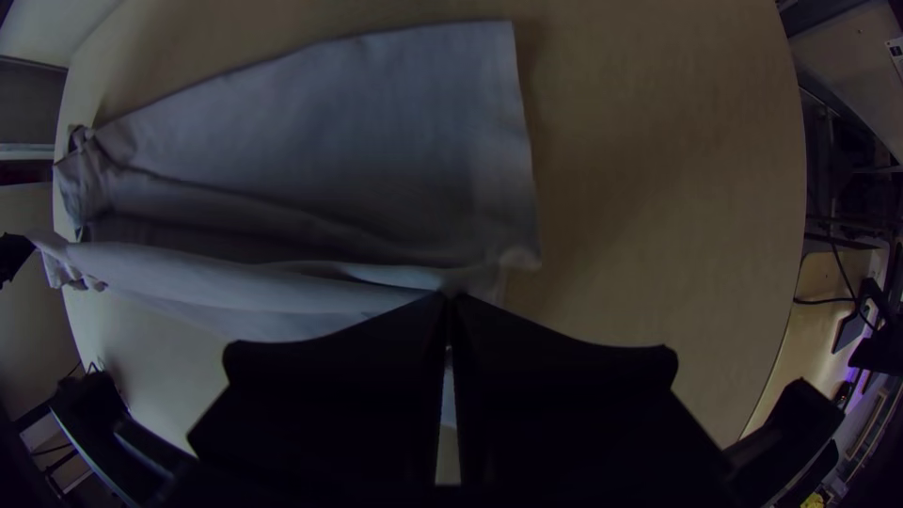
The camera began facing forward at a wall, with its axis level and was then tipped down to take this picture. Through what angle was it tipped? 78 deg
